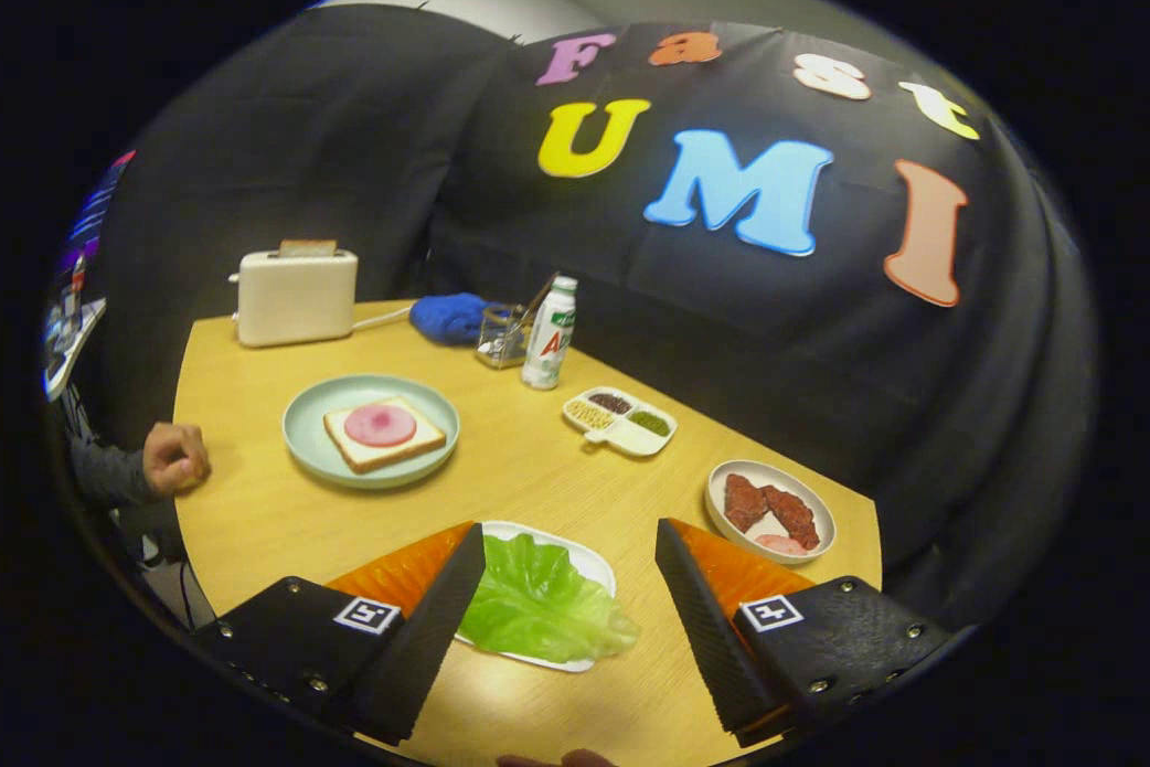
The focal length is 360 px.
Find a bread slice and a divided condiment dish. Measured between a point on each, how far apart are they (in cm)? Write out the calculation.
Bread slice: at (308, 247), depth ~ 47.1 cm
Divided condiment dish: at (619, 419), depth ~ 50.3 cm
Difference in the image plane ~ 64.2 cm
Depth difference = 50.3 - 47.1 = 3.2 cm
Straight-line distance = sqrt(difference in the image plane**2 + depth difference**2) = sqrt(64.2**2 + 3.2**2) = 64.3 cm
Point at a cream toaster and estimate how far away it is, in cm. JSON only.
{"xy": [296, 295], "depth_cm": 43.8}
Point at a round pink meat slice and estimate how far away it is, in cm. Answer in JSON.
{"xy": [380, 423], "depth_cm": 33.4}
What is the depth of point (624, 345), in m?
0.754
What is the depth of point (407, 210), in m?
1.034
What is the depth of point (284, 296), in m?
0.421
